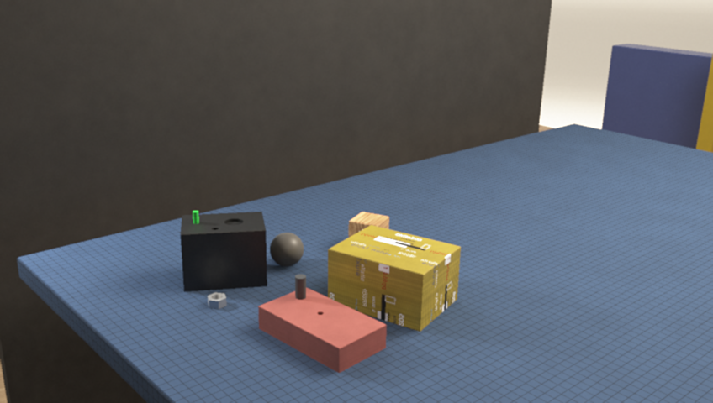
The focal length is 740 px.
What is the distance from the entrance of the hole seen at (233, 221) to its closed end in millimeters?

~4mm.

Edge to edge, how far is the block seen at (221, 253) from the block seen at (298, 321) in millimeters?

~73mm.

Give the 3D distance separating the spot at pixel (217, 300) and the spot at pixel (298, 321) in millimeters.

~123mm.

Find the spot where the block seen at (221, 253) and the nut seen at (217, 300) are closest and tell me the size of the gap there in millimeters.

~28mm.

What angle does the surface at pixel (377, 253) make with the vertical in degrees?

~90°.

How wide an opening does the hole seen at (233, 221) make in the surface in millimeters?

~22mm.

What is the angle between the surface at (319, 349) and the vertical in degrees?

~0°.

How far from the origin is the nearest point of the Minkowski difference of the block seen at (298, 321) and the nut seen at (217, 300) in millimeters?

~65mm.

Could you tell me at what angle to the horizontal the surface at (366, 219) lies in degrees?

~2°.

